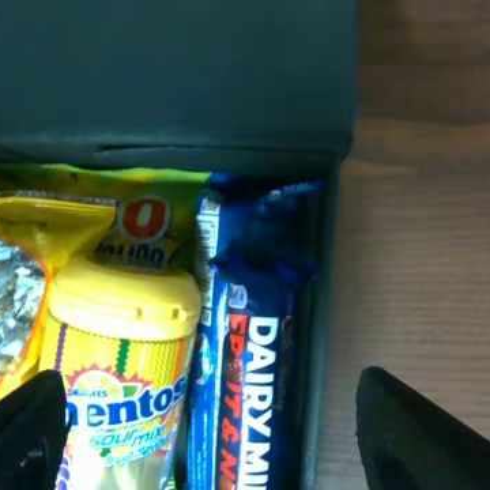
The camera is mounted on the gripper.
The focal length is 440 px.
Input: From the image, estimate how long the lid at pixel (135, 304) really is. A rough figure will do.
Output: 5 cm, roughly.
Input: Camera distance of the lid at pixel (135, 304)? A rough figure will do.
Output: Estimated at 15 cm.
